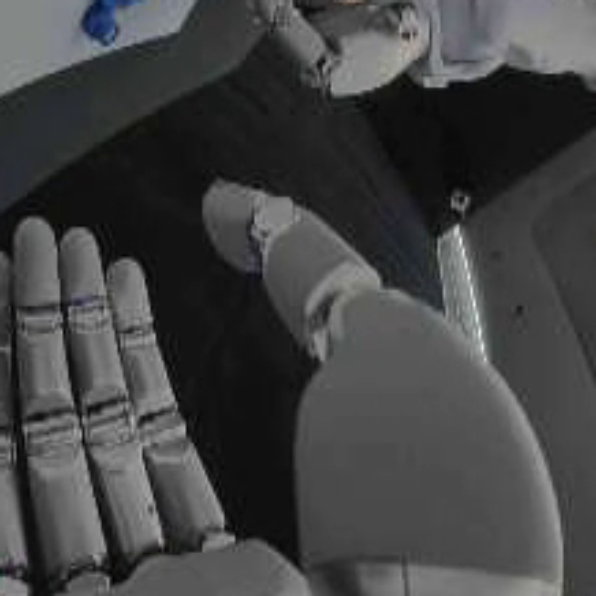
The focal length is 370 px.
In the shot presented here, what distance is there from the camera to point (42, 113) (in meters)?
0.238

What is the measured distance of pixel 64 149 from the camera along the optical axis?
32.1cm

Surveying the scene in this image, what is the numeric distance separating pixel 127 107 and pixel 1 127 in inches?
9.00

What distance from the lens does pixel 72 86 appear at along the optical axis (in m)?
0.254

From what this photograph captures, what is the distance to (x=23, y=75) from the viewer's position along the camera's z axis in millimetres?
175

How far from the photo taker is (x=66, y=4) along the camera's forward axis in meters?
0.167

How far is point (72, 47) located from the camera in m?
0.205

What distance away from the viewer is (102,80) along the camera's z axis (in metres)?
0.297

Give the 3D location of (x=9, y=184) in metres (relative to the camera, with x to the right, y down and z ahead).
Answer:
(-0.256, -0.089, 0.260)

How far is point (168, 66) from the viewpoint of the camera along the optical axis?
43.2 cm

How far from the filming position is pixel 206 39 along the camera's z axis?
47.8 cm

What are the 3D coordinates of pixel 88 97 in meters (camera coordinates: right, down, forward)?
(-0.194, -0.160, 0.297)

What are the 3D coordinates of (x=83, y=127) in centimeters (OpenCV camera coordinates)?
(-22.2, -15.1, 33.2)
